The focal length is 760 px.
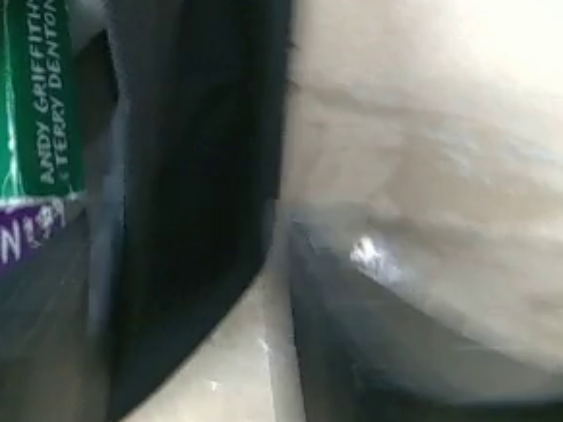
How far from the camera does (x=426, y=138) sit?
0.615 feet

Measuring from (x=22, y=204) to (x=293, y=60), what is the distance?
0.085m

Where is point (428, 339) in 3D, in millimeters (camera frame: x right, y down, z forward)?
(15, 14, 86)

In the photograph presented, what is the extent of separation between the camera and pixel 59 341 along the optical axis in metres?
0.091

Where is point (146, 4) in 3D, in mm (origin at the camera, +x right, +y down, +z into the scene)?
(-28, -42, 151)

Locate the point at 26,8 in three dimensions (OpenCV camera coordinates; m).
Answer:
(-0.051, -0.040, 0.145)

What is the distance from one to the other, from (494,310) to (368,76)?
0.063 m

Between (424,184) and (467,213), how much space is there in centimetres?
1.2

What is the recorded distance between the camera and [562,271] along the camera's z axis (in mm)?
180

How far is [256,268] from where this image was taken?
0.212 meters

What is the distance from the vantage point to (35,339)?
0.081m

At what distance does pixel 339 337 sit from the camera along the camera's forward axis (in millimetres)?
85

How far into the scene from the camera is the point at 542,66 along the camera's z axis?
17.4 cm

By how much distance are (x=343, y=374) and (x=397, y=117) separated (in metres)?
0.121

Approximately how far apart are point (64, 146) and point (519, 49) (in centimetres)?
10.3

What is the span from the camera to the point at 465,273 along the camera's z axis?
7.45 inches

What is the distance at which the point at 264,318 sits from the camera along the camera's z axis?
214 mm
